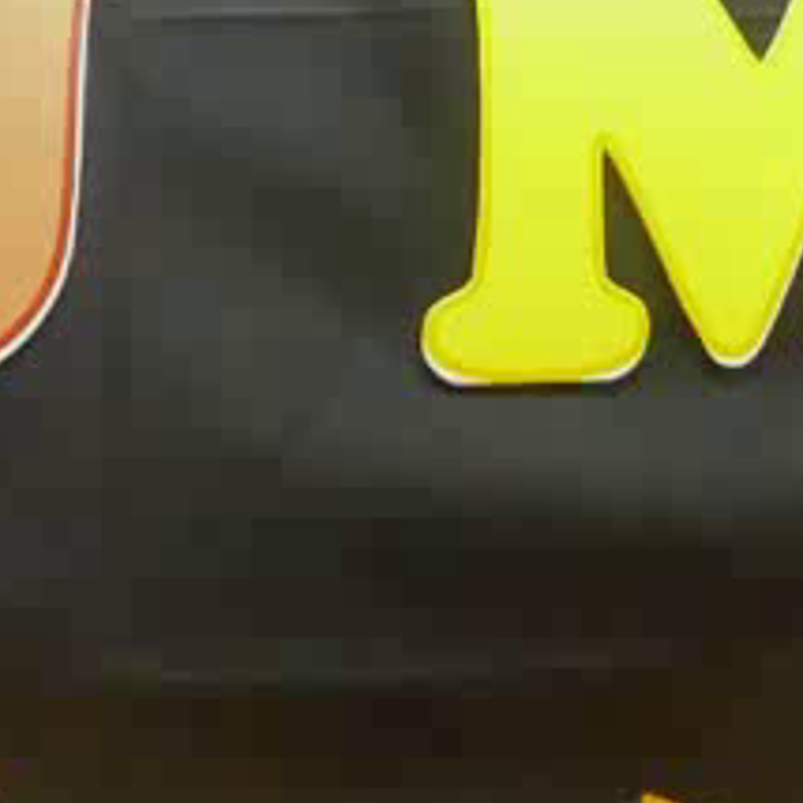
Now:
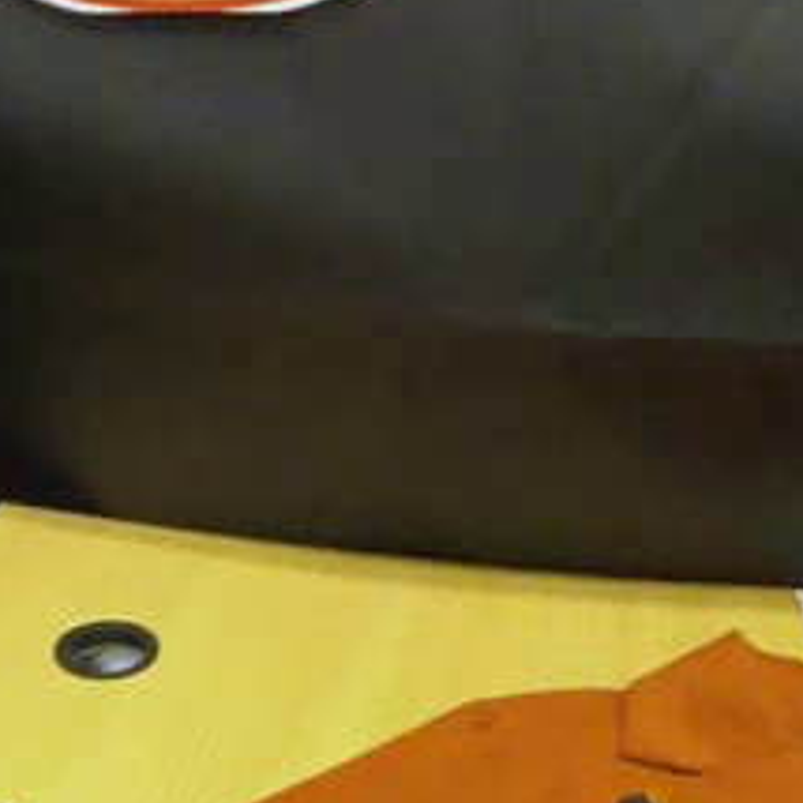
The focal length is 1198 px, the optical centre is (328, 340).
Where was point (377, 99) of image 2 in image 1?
out of view
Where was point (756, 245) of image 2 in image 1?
[336, 592]
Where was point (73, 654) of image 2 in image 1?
out of view
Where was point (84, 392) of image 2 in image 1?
out of view
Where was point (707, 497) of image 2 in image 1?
out of view
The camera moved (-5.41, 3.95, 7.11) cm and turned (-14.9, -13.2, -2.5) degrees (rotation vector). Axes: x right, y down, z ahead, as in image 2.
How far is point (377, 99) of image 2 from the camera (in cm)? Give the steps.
Same point in image 1: out of view, so can't triangulate
Estimated depth ≈ 52.7 cm
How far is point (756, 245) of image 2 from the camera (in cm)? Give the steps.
Same point in image 1: (336, 592)
Lens distortion: too large to triangulate
Estimated depth ≈ 50.8 cm
